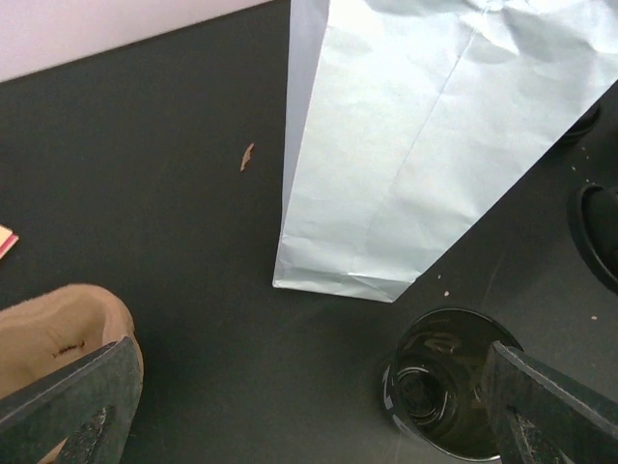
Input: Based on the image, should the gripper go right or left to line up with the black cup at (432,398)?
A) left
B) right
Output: B
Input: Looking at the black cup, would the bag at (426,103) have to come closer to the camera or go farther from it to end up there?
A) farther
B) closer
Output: A
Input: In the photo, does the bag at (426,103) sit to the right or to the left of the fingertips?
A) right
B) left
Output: A
